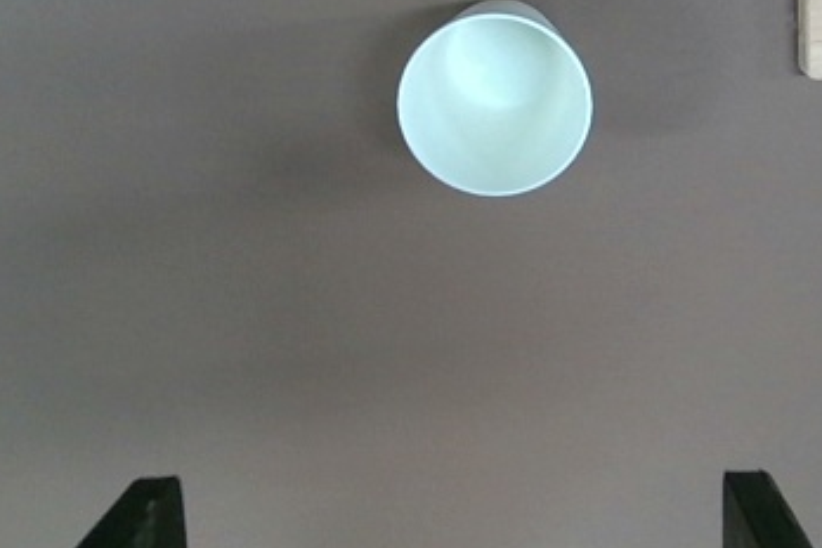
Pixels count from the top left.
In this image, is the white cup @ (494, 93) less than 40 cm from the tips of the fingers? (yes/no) yes
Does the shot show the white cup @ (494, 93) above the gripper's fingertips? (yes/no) yes
